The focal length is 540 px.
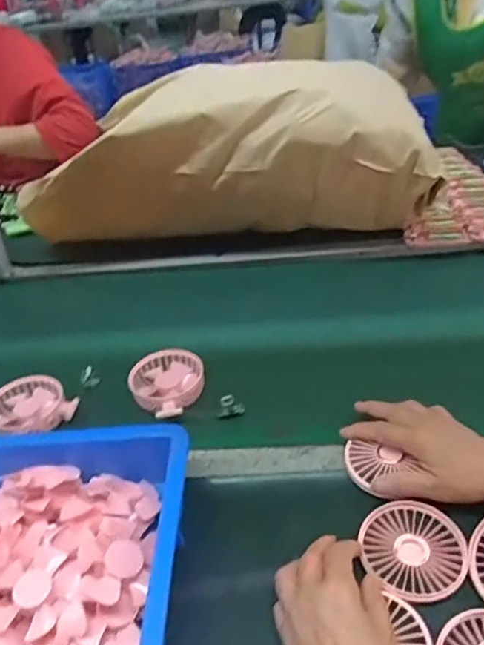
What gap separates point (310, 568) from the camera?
0.430 metres

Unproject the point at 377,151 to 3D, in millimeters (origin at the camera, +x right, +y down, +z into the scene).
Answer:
(210, -264, 847)

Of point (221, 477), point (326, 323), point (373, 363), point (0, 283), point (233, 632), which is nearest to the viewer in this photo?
point (233, 632)

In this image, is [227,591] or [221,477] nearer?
[227,591]

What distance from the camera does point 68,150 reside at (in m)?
1.180

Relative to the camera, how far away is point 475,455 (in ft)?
1.595

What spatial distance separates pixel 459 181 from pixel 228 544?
85.6cm

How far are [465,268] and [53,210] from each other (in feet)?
2.242

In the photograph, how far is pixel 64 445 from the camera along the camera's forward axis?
0.525 metres

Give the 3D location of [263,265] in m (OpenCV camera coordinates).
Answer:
(0.037, -0.098, 0.931)

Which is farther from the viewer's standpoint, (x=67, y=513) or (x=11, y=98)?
(x=11, y=98)

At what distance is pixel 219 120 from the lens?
2.879 feet

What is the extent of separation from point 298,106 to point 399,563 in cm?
68.7

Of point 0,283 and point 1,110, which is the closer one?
point 0,283

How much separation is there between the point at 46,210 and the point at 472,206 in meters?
0.733

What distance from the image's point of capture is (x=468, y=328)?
2.315 feet

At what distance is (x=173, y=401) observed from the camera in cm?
63.0

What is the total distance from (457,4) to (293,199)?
0.763 metres

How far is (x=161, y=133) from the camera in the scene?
88.4 cm

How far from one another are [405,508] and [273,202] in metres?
0.558

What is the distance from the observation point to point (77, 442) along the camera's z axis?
0.525 m

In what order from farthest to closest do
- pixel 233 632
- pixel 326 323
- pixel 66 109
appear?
pixel 66 109 → pixel 326 323 → pixel 233 632

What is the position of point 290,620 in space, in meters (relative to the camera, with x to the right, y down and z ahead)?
(0.037, 0.222, 0.401)
